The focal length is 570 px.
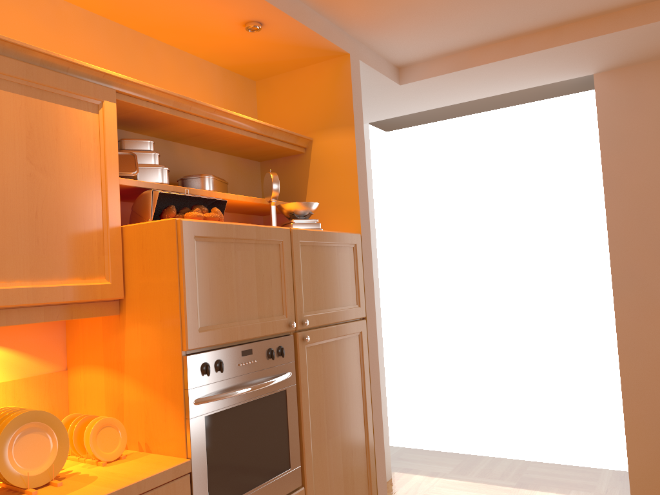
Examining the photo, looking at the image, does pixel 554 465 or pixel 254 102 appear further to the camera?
pixel 554 465

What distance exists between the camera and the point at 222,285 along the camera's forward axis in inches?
76.4

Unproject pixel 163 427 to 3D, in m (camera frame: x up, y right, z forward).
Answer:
(-0.57, -0.53, 1.81)

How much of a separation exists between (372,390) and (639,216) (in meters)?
1.84

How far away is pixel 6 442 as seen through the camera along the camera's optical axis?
1.52 meters

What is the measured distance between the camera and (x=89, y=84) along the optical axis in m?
1.85

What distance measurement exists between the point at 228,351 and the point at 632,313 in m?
2.46

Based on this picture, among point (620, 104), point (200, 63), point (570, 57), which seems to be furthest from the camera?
point (620, 104)

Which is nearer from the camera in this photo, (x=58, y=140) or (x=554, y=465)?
(x=58, y=140)

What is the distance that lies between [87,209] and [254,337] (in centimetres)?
71

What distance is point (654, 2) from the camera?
2707 millimetres

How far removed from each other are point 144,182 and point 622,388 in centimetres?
285

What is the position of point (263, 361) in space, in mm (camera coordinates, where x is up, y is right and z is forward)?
(-418, -241, 2086)

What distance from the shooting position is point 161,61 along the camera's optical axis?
258cm

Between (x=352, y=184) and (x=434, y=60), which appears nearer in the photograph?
(x=352, y=184)

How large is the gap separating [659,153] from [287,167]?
2.08 m

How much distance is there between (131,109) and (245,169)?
0.98 m

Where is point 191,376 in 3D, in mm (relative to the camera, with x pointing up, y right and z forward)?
(-401, -431, 1774)

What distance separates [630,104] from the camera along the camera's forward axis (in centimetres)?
329

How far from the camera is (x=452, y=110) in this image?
14.2 ft

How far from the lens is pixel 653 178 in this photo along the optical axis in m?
3.22

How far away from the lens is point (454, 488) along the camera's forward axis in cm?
392

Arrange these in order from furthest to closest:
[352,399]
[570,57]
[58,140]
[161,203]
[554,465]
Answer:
1. [554,465]
2. [570,57]
3. [352,399]
4. [161,203]
5. [58,140]
